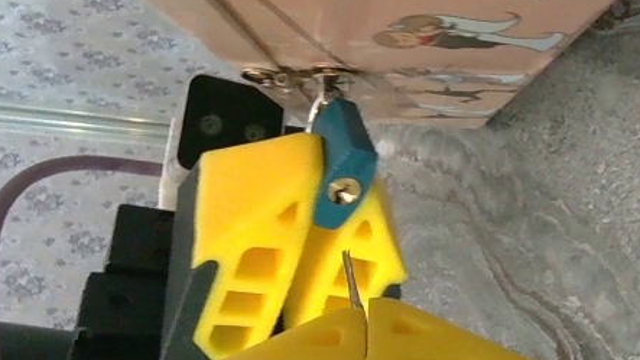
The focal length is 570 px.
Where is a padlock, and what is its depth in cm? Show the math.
Location: (347, 156)
Edges: (341, 97), (347, 220)
Size in pixels = sqrt((347 - 341)^2 + (220 - 97)^2) = 123 px
Actual size: about 3.1 cm
Depth = focal length * actual size / size in pixels = 570 * 3.1 / 123 = 14.4 cm
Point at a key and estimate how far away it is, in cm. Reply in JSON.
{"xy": [351, 279], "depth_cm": 14.6}
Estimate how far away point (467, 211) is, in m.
0.28
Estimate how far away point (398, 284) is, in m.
0.15
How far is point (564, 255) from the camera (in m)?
0.21
